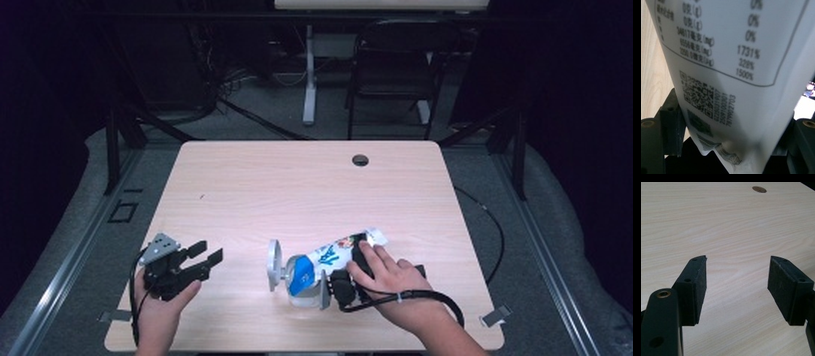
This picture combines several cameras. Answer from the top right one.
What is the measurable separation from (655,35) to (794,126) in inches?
7.99

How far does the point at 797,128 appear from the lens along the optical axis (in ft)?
0.24

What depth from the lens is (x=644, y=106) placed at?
23.7 centimetres

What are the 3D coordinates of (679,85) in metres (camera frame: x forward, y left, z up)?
(0.070, 0.022, 0.001)

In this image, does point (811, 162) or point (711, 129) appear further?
point (711, 129)

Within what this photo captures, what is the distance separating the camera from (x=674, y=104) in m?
0.08

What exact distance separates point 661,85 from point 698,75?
220mm

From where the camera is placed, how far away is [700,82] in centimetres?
6.2

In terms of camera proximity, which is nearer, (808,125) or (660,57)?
(808,125)

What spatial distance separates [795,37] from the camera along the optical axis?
0.04m

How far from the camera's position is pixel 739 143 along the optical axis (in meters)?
0.08

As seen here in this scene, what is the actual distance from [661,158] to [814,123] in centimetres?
6.7

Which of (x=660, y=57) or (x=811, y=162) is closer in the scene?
(x=811, y=162)

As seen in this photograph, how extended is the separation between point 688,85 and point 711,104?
0.043 feet

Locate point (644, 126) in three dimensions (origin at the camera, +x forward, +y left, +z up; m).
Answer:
(0.064, 0.036, -0.017)

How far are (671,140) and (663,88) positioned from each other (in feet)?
0.68

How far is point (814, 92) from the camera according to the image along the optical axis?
4.358ft

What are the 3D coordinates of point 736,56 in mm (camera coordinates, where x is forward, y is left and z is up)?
(50, -2, 9)

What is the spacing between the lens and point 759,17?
0.04 m

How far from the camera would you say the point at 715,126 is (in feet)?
0.26

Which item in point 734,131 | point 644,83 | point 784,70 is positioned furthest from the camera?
point 644,83

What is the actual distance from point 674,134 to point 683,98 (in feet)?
0.06

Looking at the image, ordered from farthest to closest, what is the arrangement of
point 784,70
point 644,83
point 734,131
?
point 644,83
point 734,131
point 784,70
